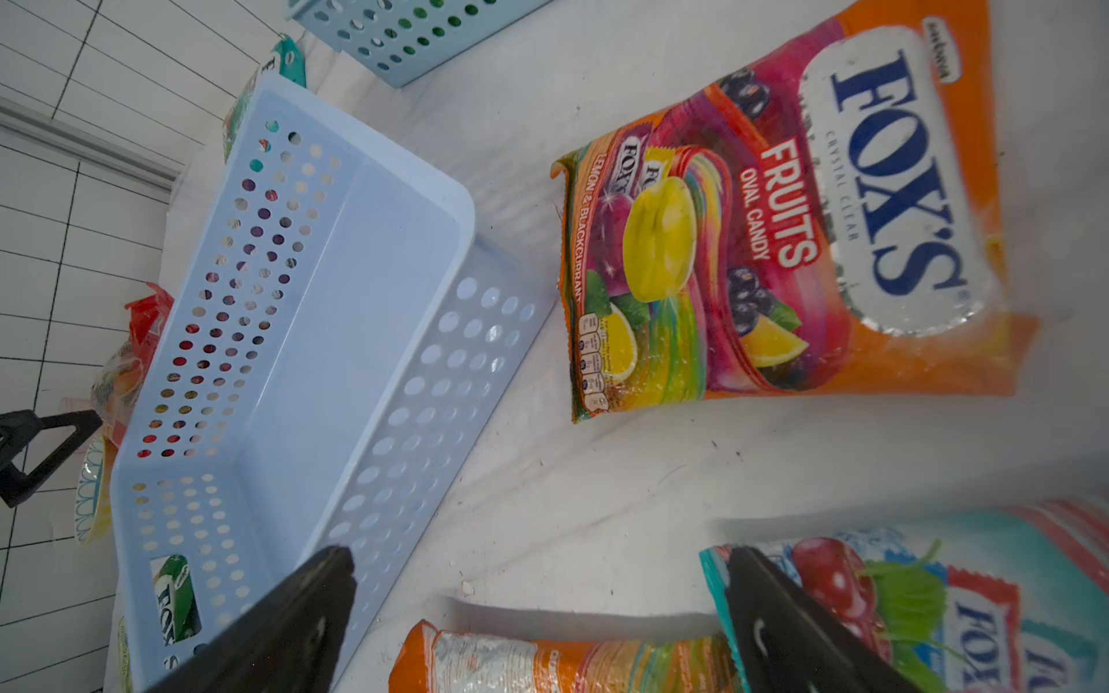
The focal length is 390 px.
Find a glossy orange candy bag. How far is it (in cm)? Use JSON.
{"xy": [783, 249], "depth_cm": 13.5}
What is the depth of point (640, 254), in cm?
17.0
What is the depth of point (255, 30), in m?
0.48
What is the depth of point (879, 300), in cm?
11.8
